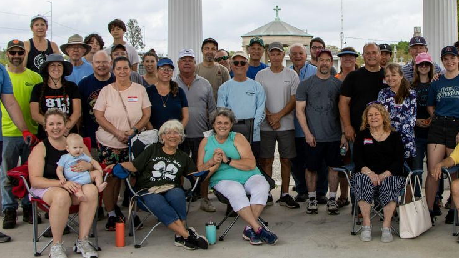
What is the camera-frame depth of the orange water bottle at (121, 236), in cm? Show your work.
Opposite edges: (120, 222), (120, 247)
Actual span parallel to the image plane ≈ 21.6 cm
Span in the image = 247 − 222 = 25 px
Focal length ≈ 550 px
Distance from the camera = focal length × actual span / span in the image = 550 × 21.6 / 25 = 475.2 cm
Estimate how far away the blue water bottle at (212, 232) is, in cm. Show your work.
Opposite edges: (210, 220), (211, 245)
Actual span parallel to the image plane ≈ 20.9 cm
Span in the image = √((211 − 210)² + (245 − 220)²) = 25 px
Distance from the camera = focal length × actual span / span in the image = 550 × 20.9 / 25 = 459.8 cm
